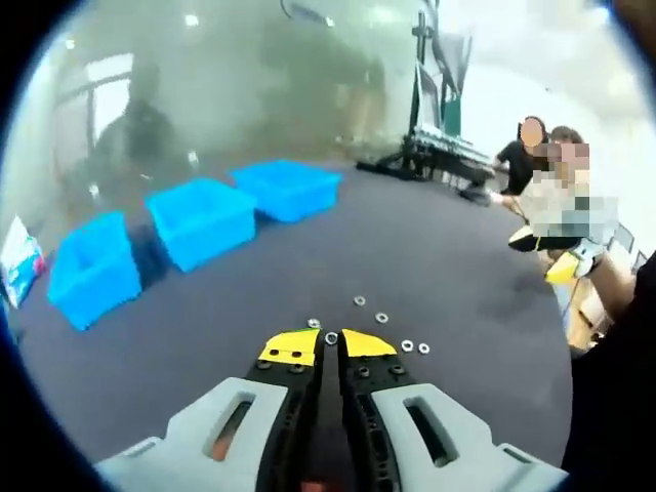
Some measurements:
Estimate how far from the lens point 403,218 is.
around 0.357 m
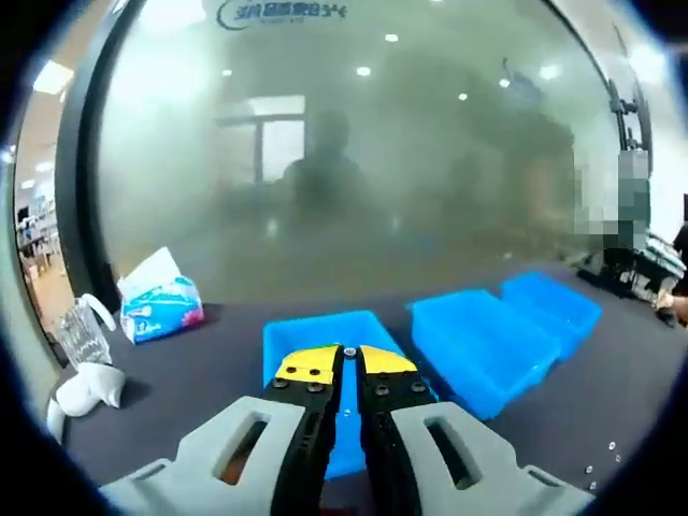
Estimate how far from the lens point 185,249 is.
around 0.310 m
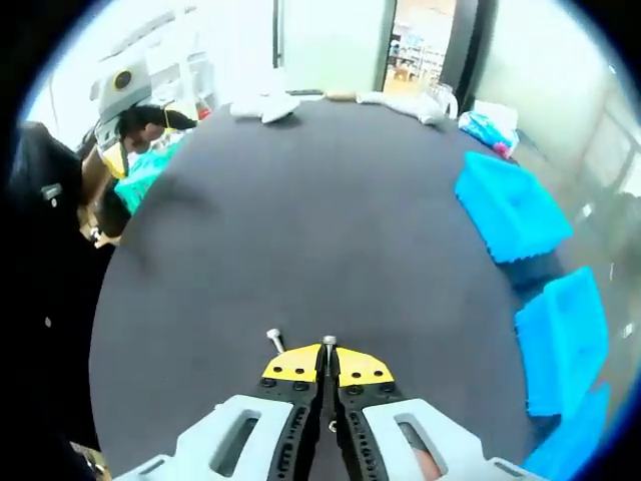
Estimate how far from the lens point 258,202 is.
around 0.190 m
